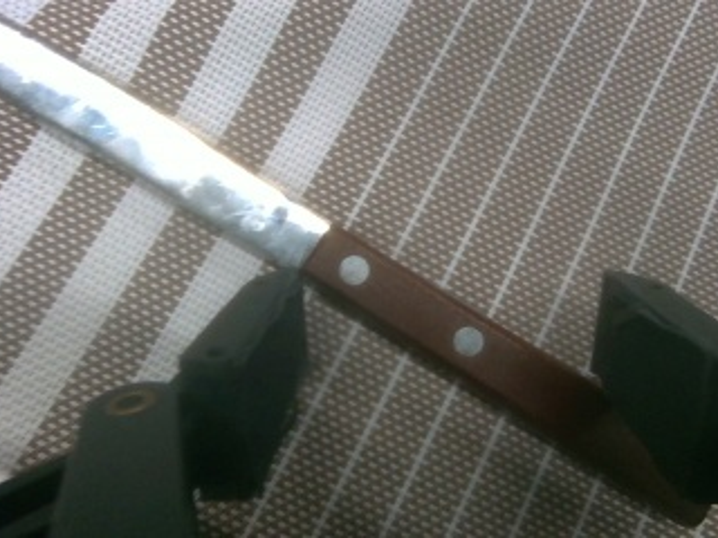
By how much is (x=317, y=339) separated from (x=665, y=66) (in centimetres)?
11.5

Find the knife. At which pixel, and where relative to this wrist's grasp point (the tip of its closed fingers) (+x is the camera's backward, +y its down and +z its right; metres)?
[299, 240], offset (0.002, -0.013, -0.032)

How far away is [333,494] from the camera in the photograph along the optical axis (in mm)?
106

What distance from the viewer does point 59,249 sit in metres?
0.11

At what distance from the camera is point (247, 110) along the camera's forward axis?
0.12 m

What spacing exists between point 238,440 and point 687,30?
0.486ft

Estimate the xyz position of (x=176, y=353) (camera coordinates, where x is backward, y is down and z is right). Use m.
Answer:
(-0.110, 0.018, -0.039)

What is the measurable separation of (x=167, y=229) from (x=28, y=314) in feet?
0.11

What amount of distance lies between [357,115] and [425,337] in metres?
0.06

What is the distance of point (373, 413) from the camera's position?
0.11m

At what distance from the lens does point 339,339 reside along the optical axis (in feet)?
0.36

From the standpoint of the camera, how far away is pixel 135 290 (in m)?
0.11

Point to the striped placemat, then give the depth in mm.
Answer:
(627,135), 119 mm

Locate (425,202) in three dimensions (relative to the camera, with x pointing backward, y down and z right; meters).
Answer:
(-0.115, -0.016, 0.016)

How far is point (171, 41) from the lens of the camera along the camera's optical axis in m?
0.12

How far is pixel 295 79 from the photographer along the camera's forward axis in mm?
119
